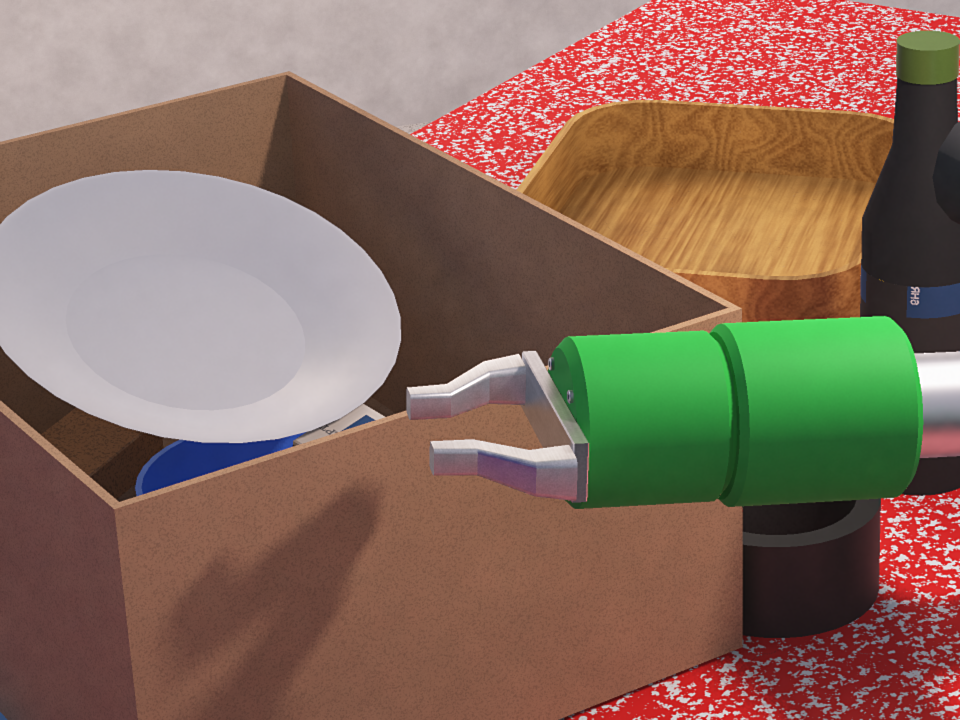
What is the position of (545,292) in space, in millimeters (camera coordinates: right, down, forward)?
(31, -32, 1318)

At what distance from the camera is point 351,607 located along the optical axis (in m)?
1.13

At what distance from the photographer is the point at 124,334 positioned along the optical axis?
131.4 centimetres

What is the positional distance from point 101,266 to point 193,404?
10.5cm

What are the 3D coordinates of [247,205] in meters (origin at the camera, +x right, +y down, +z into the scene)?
(-0.117, -0.078, 1.387)

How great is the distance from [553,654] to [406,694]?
0.07m

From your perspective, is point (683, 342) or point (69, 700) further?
point (69, 700)

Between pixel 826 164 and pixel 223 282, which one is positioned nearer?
pixel 223 282

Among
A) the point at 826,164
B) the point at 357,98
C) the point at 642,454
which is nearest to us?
the point at 642,454

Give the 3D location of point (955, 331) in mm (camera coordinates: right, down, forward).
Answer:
(234, -14, 1354)

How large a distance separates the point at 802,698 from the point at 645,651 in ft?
0.24

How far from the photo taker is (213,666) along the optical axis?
43.19 inches

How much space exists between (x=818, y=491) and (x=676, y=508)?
17.4cm

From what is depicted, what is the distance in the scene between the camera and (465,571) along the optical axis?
3.782 feet

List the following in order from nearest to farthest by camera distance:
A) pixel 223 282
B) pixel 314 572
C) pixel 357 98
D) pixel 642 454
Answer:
pixel 642 454 < pixel 314 572 < pixel 223 282 < pixel 357 98

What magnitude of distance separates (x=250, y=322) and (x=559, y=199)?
0.44 meters

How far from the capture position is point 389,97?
421.5cm

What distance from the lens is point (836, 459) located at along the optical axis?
102.8cm

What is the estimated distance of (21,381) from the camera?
1466 millimetres

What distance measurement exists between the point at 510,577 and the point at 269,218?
0.973ft

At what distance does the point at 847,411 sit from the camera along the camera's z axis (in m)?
1.02

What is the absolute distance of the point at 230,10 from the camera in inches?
161.06

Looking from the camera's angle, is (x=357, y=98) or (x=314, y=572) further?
(x=357, y=98)
